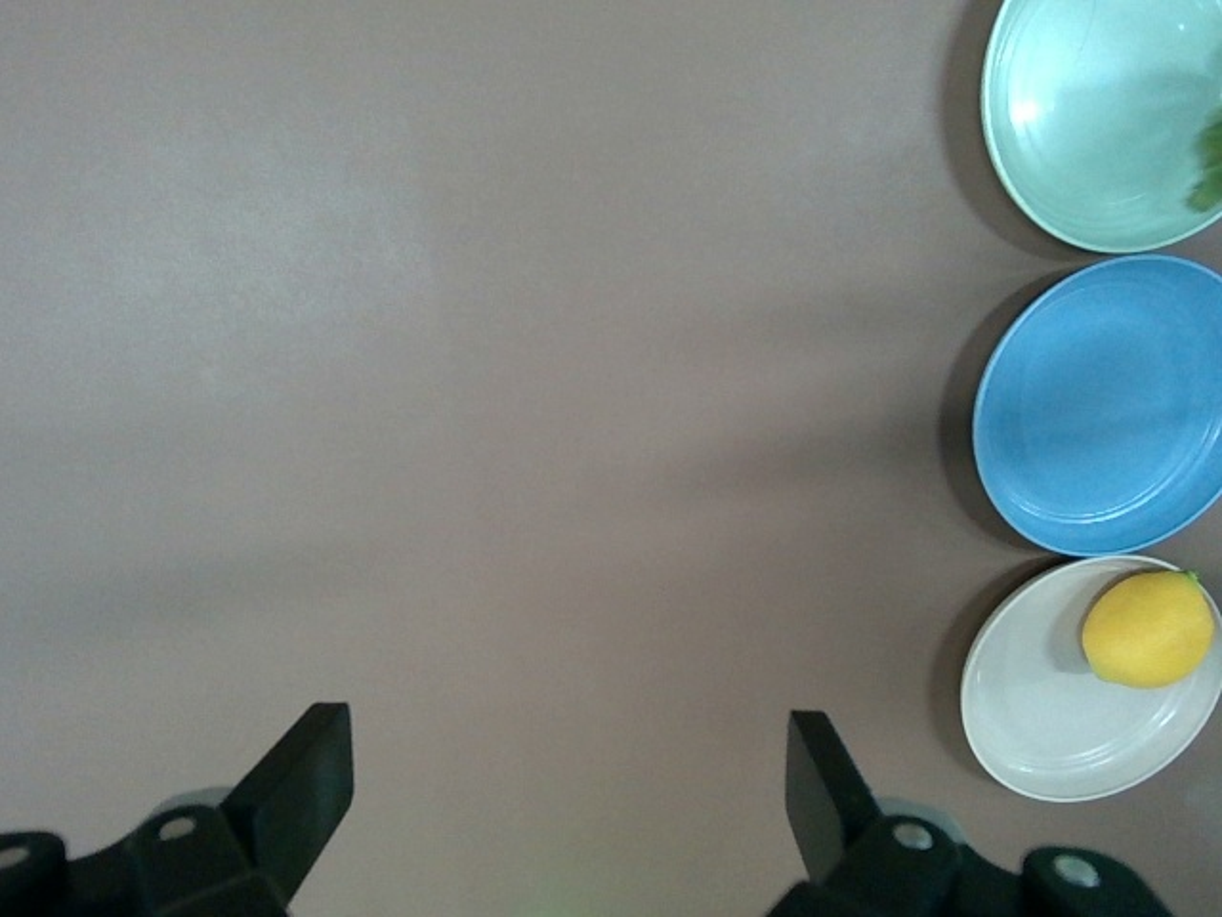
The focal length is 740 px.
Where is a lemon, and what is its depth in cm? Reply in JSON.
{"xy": [1148, 631], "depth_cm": 48.1}
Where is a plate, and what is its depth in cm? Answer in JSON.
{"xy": [1058, 734], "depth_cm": 54.9}
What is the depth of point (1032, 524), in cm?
49.4
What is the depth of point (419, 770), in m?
0.526
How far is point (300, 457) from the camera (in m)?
0.465
